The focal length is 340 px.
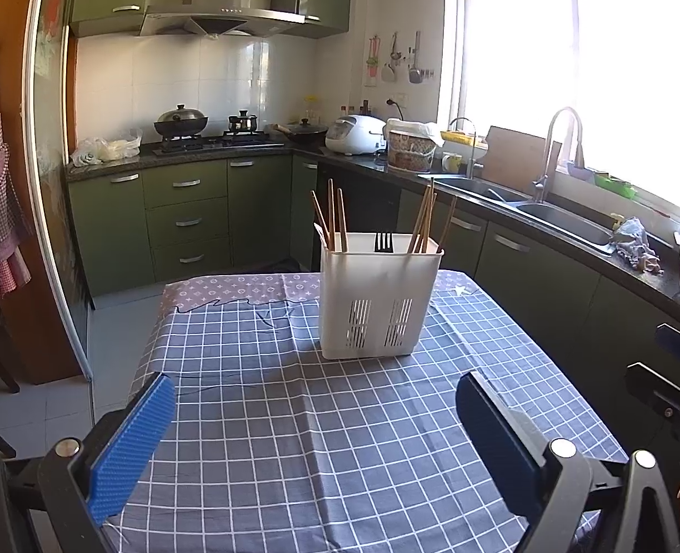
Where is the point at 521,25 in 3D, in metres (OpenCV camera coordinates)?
(0.947, -1.260, 1.197)

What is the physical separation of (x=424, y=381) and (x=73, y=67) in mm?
2318

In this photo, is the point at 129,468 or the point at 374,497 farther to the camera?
the point at 374,497

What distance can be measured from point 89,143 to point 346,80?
1.669 m

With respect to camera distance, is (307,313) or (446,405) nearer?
(446,405)

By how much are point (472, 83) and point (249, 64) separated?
1468 millimetres

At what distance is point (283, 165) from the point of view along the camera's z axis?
190.7cm

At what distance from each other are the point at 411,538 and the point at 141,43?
8.082ft

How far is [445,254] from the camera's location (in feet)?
3.864

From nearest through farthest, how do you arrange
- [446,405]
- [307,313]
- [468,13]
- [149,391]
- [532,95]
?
[149,391] → [446,405] → [307,313] → [532,95] → [468,13]

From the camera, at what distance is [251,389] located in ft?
1.264

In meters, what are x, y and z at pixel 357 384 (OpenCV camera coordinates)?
(0.023, 0.134, 0.411)

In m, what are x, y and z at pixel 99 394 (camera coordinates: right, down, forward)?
(-0.985, 0.490, 1.091)

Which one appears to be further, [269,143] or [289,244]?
[289,244]

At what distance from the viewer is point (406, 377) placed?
0.431m

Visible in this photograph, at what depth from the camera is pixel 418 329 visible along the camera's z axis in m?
0.450

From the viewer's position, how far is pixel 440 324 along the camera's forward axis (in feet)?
1.773

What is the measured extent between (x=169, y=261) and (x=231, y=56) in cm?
143.7

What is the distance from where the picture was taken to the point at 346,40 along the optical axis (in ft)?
6.416

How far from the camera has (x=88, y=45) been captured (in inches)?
50.44

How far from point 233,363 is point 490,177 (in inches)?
56.52

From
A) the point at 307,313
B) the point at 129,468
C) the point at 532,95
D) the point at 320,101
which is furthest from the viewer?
the point at 320,101

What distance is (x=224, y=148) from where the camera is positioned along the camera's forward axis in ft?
5.613
